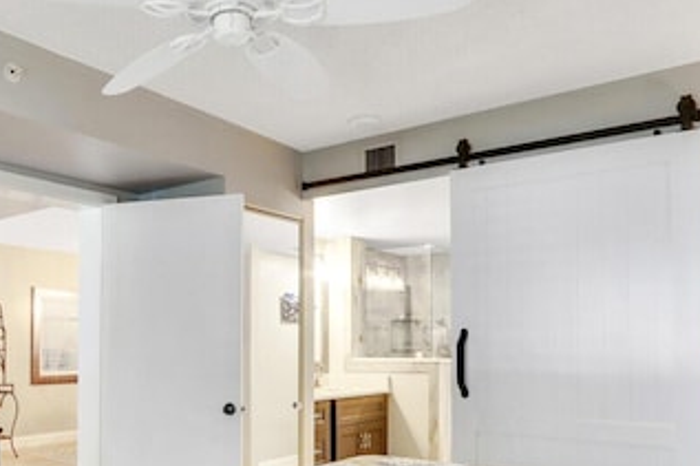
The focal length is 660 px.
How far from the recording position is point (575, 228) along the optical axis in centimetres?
342

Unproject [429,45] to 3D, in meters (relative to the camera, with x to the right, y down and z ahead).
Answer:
(0.29, -0.73, 2.89)

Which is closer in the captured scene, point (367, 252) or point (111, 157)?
point (111, 157)

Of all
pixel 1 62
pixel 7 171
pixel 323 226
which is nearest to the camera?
pixel 1 62

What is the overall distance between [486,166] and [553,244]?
0.52m

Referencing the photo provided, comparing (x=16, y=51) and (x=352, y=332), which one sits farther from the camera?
(x=352, y=332)

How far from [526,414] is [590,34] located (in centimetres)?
170

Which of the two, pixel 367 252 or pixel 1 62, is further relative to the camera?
pixel 367 252

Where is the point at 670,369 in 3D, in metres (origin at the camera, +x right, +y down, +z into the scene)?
(1.35, 0.61, 3.12)

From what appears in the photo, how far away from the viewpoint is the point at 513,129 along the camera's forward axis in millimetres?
3666

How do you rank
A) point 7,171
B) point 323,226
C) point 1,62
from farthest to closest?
1. point 323,226
2. point 7,171
3. point 1,62

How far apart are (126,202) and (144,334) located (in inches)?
34.1

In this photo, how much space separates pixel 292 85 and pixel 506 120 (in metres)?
1.73

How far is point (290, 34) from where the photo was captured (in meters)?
2.63

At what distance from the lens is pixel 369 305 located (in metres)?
6.57

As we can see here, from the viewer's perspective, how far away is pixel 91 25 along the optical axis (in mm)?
2494

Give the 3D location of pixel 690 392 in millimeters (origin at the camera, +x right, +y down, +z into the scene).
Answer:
(1412, 696, 3079)

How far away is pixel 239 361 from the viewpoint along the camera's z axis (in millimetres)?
3328

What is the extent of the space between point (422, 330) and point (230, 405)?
3880 millimetres

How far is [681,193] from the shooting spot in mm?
3220

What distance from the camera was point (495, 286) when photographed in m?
3.57

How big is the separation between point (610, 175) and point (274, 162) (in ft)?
5.83

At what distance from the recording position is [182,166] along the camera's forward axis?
136 inches
